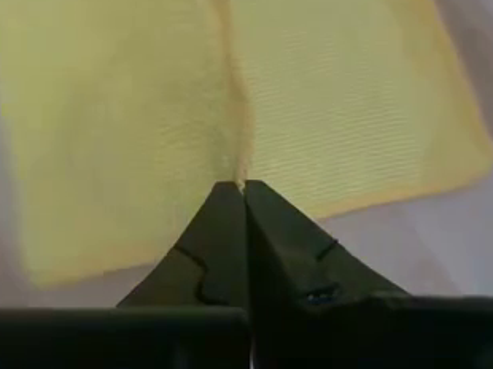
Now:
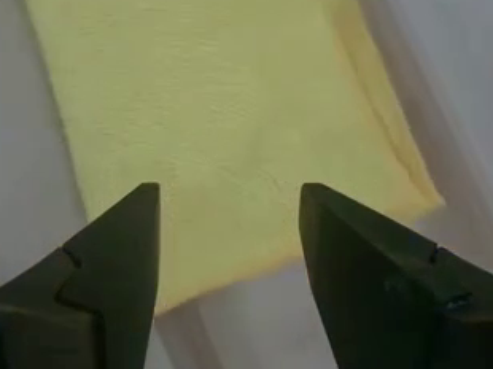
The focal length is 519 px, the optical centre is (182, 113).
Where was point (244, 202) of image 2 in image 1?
[291, 177]
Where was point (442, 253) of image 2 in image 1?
on the gripper
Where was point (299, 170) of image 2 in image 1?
[349, 133]
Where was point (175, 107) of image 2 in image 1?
[199, 83]
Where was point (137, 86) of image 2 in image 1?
[154, 67]
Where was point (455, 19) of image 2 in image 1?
out of view
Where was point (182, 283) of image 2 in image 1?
hidden
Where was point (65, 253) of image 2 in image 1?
on the gripper
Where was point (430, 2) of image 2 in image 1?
out of view
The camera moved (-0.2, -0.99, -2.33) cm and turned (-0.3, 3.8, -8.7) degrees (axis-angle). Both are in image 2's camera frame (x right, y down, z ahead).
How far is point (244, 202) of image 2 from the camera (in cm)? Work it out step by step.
Match in image 1: (291, 177)
Lens distortion: small
Corrected for the turn = (291, 177) rotated by (0.3, -3.8, 8.7) degrees = (245, 187)
Shift in y = 187 − 202 = -15 px
Pixels from centre = 187 − 113 = 74 px
Depth = (focal length × move down − pixels from centre × move ahead) ÷ shift = (519 × (-0.99) − 74 × (-2.33)) ÷ (-15) = (-513.81 − (-172.42)) ÷ (-15) = -341.39 ÷ (-15) = 22.8 cm
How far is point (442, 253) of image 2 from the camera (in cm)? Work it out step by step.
Match in image 1: it moves with the camera, so can't triangulate
Estimated depth ≈ 7.2 cm
